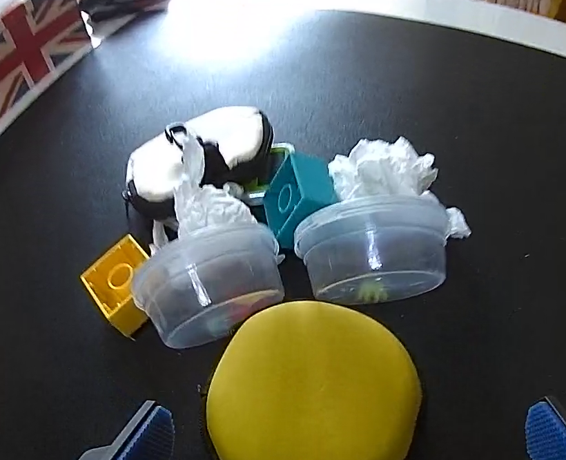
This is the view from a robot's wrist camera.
Depth of the spot at pixel (179, 81) from the viewer (cm)? No need to be exact. Answer in a sentence.
The range from the camera to the spot at pixel (179, 81) is 32cm.
The spot at pixel (471, 21) vs the spot at pixel (212, 413): is the first one nearer the camera?
nope
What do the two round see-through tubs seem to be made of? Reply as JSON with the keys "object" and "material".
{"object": "round see-through tubs", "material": "plastic"}
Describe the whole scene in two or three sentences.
A small group of objects sits on a dark tabletop, with a bright patch of glare towards the back. Two clear tubs stand side by side with crumpled white material behind them, along with a yellow toy block, a teal toy block and a black-and-white pouch-like item. A rounded yellow object is at the front, and blue-padded gripper tips show at the bottom edges.
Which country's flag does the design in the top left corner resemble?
The United Kingdom's (Union Jack)
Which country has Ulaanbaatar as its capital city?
Mongolia
The yellow case @ (313, 398) is how far from the camera (cm)? No need to be exact. Answer in a sentence.
The yellow case @ (313, 398) has a depth from the camera of 12cm.
From where the camera stands, is the spot at pixel (493, 209) or the spot at pixel (420, 415) closer? Answer in a sentence.
Depth-wise, of the spot at pixel (493, 209) and the spot at pixel (420, 415), the nearer is the spot at pixel (420, 415).
